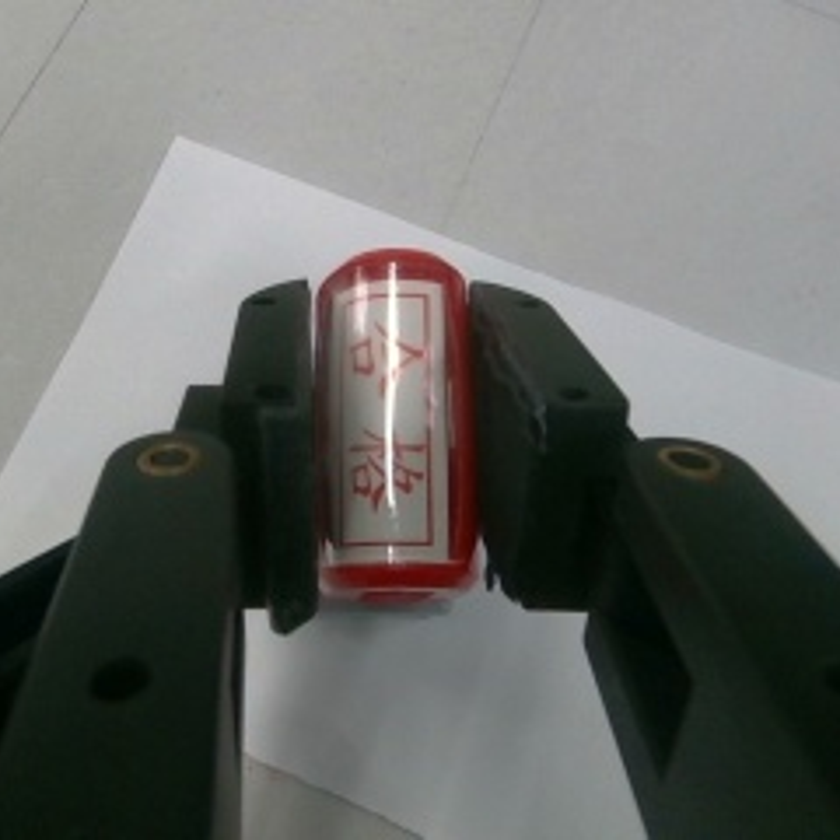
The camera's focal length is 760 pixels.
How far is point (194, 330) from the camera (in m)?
0.14
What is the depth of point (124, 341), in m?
0.14
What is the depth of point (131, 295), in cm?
14.6
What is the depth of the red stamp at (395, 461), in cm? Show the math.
Physical size ~ 4.8 cm
Endpoints: (395, 250), (395, 600)
Apparent size = 600 - 250 = 350 px
Depth = focal length * physical size / apparent size = 760 * 4.8 / 350 = 10.4 cm
